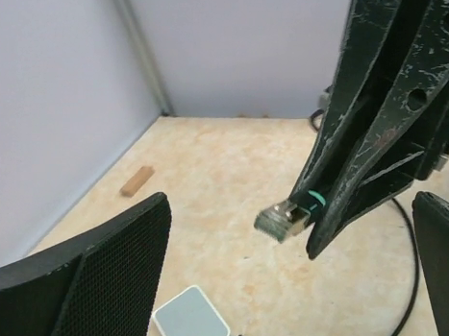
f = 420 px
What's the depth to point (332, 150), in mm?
174 millimeters.

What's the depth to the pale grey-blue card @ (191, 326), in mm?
547 millimeters.

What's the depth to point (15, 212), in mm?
808 millimeters.

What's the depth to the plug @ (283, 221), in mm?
145 millimeters.

